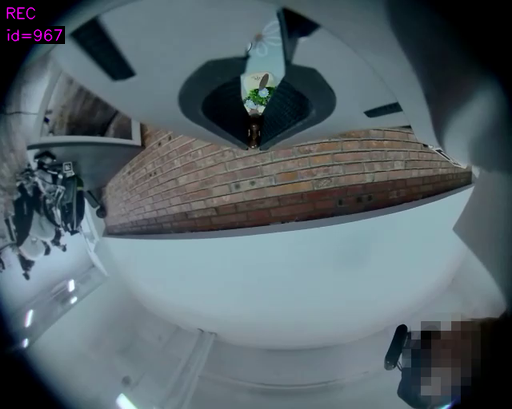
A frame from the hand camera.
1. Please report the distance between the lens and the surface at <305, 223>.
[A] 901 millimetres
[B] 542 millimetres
B
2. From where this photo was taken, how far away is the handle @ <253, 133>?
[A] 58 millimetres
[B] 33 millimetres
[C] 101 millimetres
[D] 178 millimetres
C
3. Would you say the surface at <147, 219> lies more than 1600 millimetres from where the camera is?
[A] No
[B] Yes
A
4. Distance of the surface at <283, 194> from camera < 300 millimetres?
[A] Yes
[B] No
B
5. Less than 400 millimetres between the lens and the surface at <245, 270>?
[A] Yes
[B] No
B
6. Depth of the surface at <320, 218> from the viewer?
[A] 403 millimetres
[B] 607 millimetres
B
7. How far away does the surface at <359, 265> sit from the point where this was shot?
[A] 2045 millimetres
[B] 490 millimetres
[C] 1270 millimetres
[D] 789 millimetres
B
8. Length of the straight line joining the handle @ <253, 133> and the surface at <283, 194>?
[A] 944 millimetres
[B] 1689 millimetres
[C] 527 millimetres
C
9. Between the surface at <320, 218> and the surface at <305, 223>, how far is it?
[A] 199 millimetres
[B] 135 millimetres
B
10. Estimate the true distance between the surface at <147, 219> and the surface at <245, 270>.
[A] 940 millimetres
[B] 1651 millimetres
A
